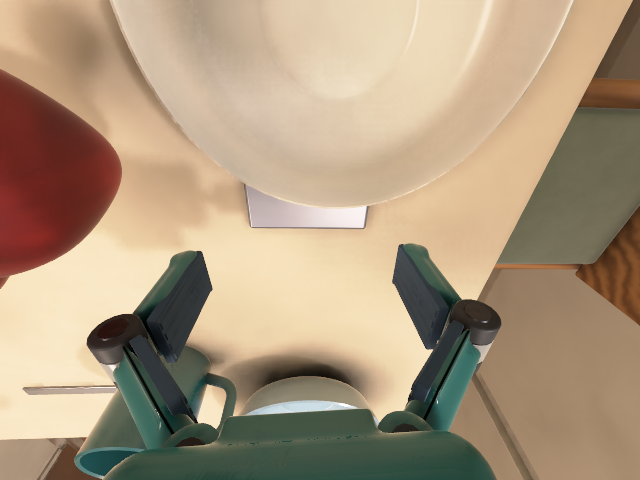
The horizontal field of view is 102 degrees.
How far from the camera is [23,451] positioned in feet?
5.471

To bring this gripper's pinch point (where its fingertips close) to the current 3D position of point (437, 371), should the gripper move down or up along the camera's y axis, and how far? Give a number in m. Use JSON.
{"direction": "down", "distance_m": 0.023}

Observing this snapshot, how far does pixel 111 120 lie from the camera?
0.161 meters

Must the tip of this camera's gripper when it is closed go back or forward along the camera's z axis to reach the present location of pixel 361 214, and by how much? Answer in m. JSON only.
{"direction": "forward", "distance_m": 0.059}

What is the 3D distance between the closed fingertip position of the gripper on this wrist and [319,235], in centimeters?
8.0

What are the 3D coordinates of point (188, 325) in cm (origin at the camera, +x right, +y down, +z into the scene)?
(-5.6, 3.6, 11.1)

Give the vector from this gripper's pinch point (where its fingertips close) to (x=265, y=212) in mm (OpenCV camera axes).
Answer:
(-31, -34, 55)

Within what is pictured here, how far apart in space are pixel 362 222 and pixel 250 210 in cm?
8.4

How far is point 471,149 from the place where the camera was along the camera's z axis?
0.133 meters

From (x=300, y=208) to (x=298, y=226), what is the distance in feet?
0.050

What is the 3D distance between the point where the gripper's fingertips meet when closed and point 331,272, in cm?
10.3

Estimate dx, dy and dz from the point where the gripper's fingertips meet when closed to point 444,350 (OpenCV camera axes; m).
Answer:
(0.047, 0.020, -0.057)

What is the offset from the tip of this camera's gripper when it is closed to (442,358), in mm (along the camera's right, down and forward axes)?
(45, 21, -59)

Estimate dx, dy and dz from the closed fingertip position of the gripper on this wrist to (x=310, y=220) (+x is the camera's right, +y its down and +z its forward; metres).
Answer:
(0.002, -0.028, 0.060)

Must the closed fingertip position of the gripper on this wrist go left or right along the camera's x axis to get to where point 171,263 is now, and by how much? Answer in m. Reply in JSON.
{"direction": "left", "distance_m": 0.058}

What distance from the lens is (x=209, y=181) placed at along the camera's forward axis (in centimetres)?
18.4

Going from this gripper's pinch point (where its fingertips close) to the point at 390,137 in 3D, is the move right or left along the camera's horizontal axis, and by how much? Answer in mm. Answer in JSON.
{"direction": "right", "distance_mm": 51}

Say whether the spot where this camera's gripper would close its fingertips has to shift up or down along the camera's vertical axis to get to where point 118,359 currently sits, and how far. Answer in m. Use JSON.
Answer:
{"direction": "down", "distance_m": 0.024}

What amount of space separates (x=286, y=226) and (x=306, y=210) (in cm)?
2.0

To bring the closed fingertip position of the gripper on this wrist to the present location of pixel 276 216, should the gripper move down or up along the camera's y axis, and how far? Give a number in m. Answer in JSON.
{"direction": "up", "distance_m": 0.031}
